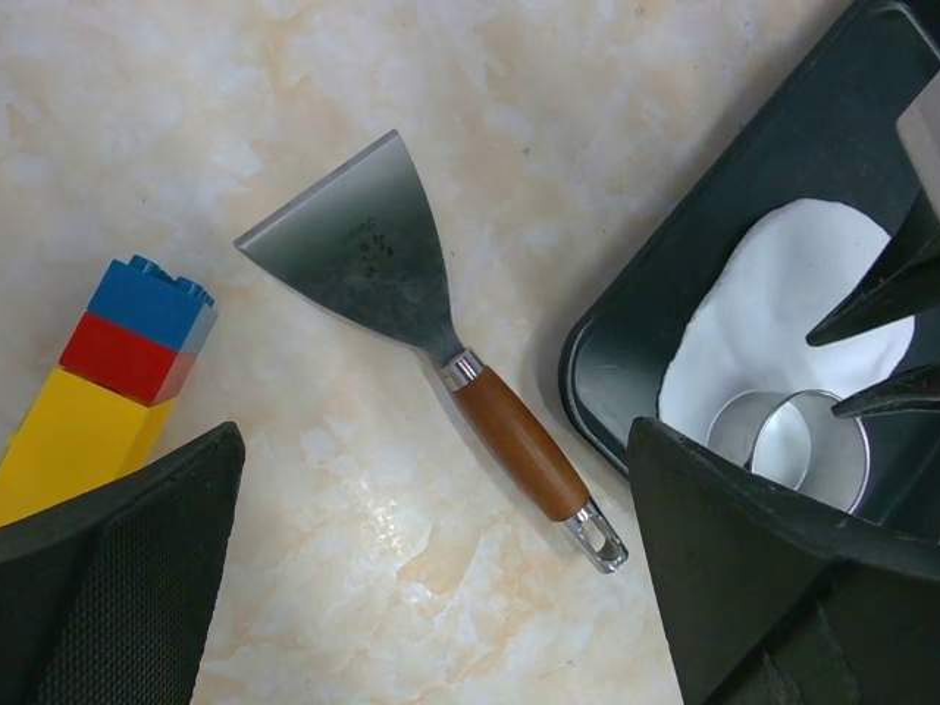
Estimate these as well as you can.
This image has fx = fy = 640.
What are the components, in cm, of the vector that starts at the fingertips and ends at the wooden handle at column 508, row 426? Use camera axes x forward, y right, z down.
(13.1, 3.1, 1.3)

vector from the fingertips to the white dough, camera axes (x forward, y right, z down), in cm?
(19.0, 19.5, -7.0)

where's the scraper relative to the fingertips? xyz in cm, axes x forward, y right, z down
(13.5, -4.0, -6.7)

